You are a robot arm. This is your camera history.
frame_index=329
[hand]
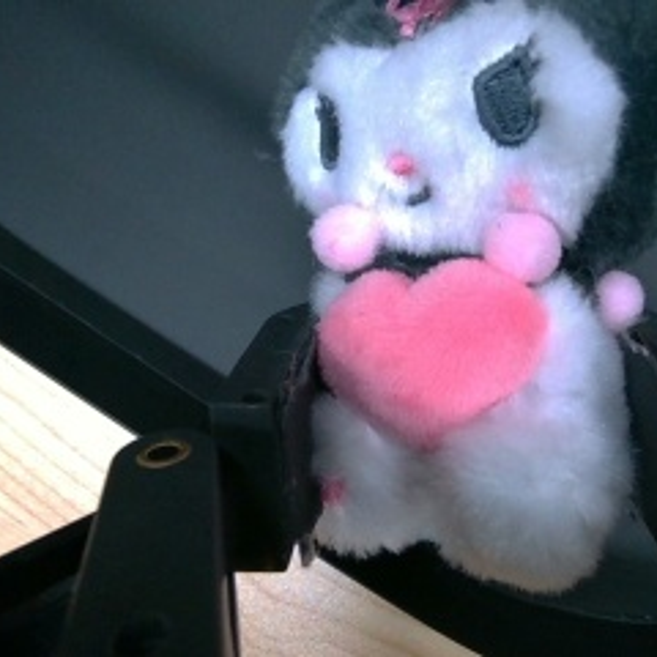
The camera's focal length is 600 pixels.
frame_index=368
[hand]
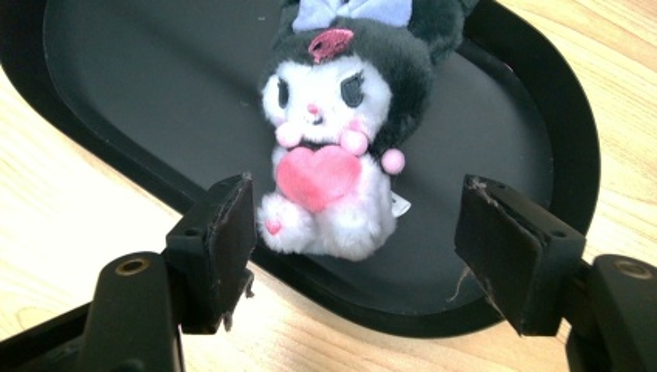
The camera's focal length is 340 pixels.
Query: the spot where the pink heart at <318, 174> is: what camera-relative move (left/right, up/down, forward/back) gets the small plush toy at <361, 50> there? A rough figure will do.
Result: 1 inch left, 2 inches down and 0 inches back
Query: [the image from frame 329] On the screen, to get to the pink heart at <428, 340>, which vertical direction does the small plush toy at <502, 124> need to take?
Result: down
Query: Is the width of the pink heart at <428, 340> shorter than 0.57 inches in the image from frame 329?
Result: no
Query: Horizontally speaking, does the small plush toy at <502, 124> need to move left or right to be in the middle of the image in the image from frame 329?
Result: left
